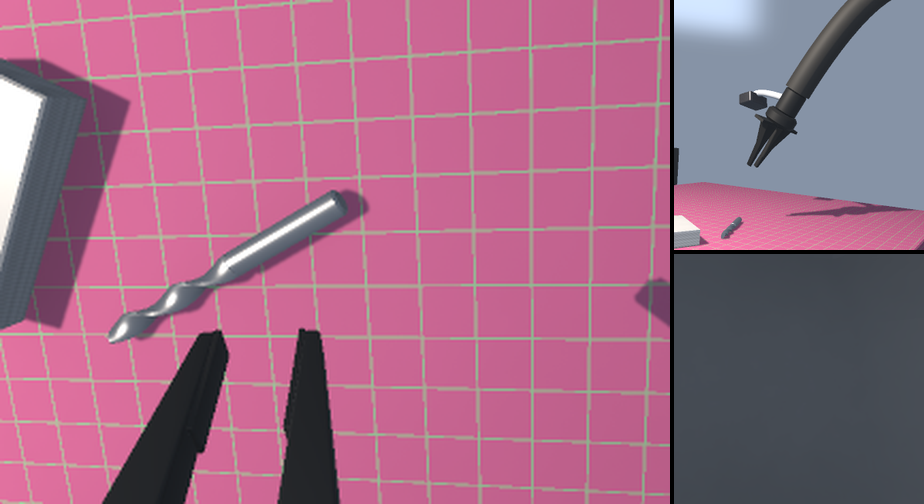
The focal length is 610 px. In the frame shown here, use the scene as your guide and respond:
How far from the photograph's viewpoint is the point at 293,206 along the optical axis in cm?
25.5

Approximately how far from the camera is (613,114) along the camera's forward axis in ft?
0.702

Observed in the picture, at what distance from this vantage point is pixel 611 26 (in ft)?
0.684

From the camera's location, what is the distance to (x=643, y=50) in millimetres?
207

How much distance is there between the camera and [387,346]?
0.842 feet

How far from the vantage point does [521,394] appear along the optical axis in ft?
0.803

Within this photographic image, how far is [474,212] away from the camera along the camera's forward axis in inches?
9.26

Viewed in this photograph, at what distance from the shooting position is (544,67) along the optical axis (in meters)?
0.217

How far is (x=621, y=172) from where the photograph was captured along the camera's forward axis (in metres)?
0.217
